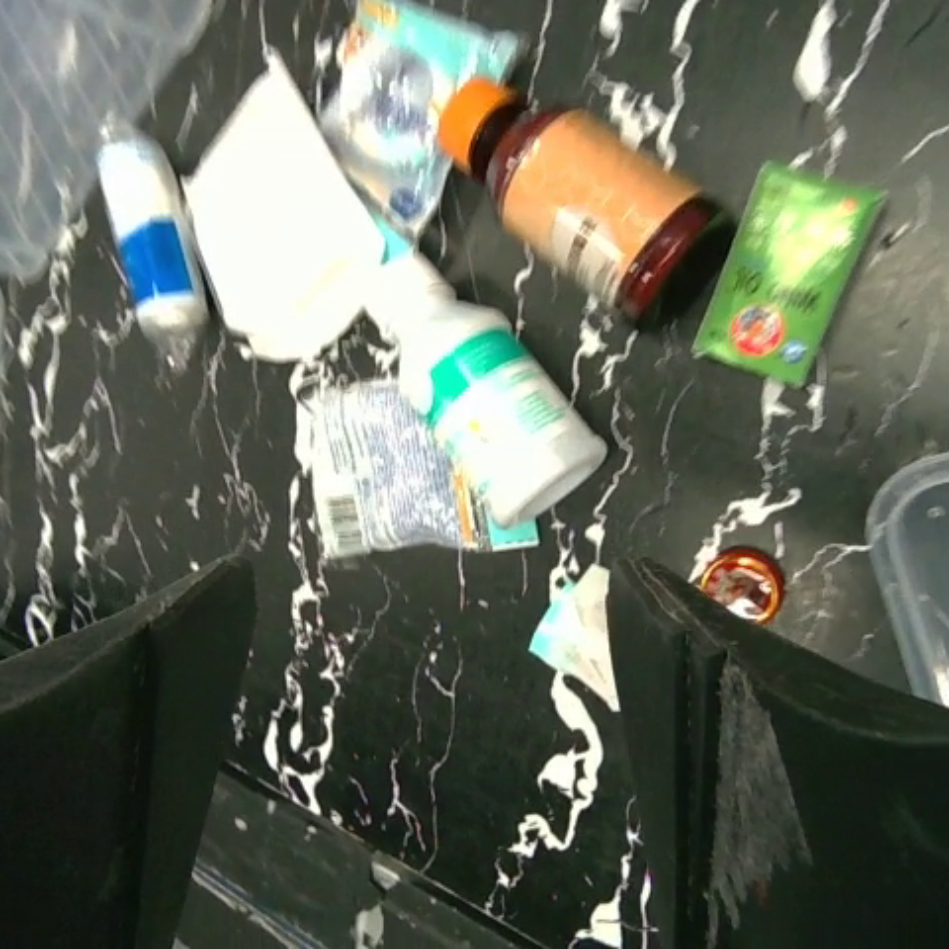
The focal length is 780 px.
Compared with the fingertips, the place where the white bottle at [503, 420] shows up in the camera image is higher.
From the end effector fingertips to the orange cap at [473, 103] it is 17.3 cm.
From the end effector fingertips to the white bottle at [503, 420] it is 10.8 cm.
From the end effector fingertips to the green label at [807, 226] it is 15.3 cm.
